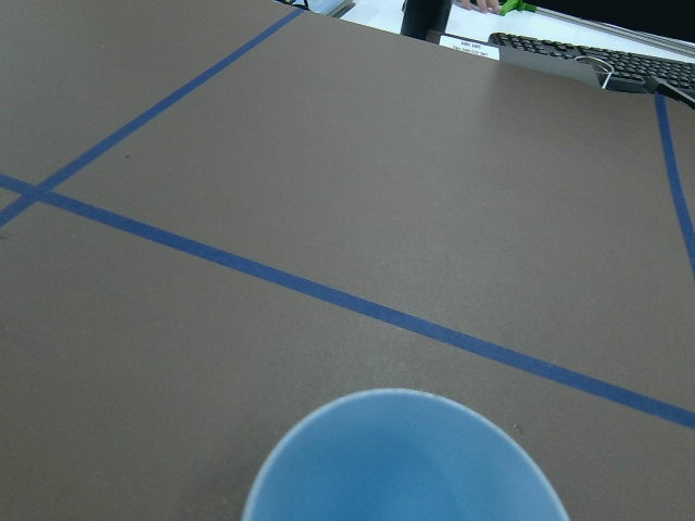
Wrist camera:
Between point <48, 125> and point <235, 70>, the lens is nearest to point <48, 125>.
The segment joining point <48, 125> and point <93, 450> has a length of 25.2 cm.
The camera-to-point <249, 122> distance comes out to 38.6 cm.
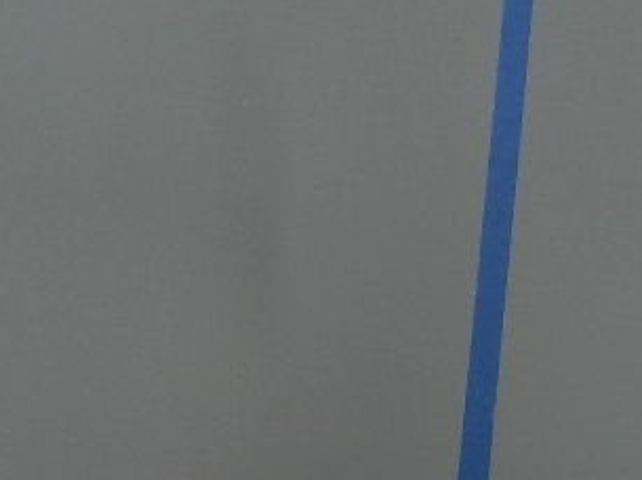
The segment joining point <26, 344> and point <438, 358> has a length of 13.8 cm.
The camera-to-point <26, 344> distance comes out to 33.4 cm.
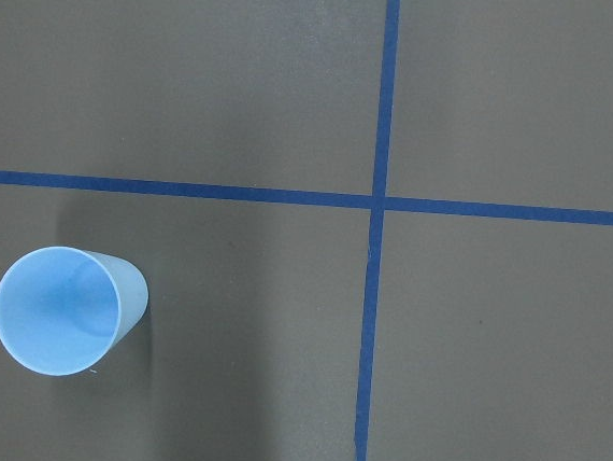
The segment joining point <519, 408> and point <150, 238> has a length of 30.8 cm.
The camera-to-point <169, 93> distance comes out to 37.5 cm.
